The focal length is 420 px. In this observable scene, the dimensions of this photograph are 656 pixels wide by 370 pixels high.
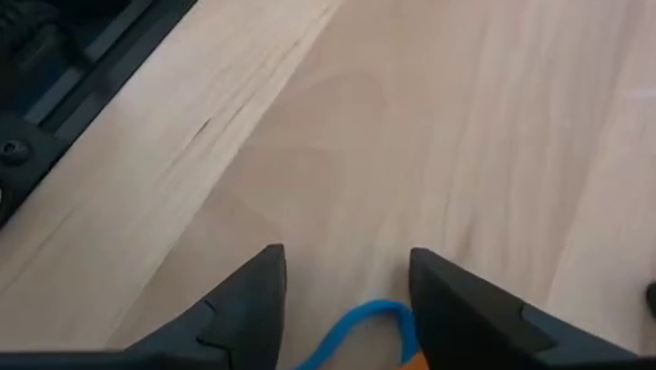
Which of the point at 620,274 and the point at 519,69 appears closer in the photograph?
the point at 620,274

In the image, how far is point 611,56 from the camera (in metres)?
0.131

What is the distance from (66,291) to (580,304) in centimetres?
12.4

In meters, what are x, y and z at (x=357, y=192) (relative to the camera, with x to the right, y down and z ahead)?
(0.007, 0.002, 0.110)

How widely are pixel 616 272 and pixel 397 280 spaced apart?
55 mm

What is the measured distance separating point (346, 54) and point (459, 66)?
0.033 meters

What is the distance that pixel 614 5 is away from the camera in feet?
0.453

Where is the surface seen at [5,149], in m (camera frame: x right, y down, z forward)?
(-0.085, -0.009, 0.106)

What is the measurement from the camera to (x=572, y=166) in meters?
0.116

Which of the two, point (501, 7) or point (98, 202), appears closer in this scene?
point (98, 202)

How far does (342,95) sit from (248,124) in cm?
2.8

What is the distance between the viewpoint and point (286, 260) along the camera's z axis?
103mm

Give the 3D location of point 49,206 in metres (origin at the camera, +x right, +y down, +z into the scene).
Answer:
(-0.071, 0.005, 0.103)

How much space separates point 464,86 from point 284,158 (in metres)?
0.057

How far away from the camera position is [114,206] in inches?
4.12

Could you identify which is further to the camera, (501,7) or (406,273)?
(501,7)

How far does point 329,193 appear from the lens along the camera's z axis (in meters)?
0.110

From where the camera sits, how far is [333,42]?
126mm

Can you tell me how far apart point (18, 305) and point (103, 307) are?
2.0 cm

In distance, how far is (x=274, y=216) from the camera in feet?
0.349

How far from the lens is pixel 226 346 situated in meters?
0.059
